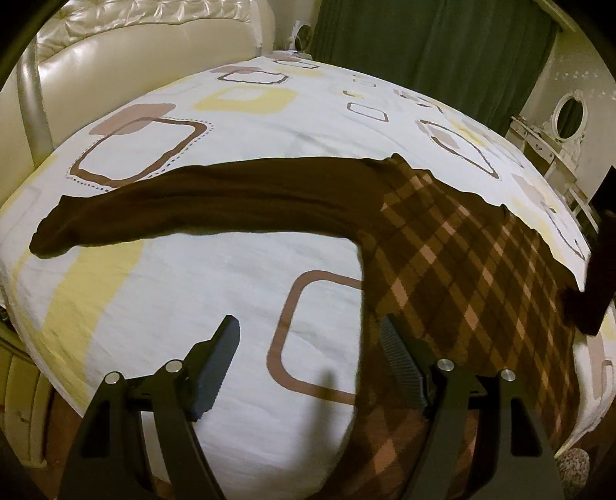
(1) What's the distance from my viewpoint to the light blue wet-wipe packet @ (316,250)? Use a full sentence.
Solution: I can't find the light blue wet-wipe packet in this picture.
(2) What's the depth of the brown garment @ (462,269) in this frame? Tell me briefly.
Solution: Roughly 21.2 centimeters from the viewpoint.
(3) Find a bed. Give the pixel, then the depth in centimetres.
Solution: (215,276), 17.2 centimeters
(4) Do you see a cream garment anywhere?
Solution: no
(5) Range to the point at (228,109)? Tell me briefly.
Solution: Depth: 38.8 centimeters.
(6) Compare the point at (200,216) with the point at (404,81): which one is closer to the camera? Tell me briefly.
Solution: The point at (200,216) sits closer.
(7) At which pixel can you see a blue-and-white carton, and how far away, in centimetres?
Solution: I don't see any blue-and-white carton in this image.
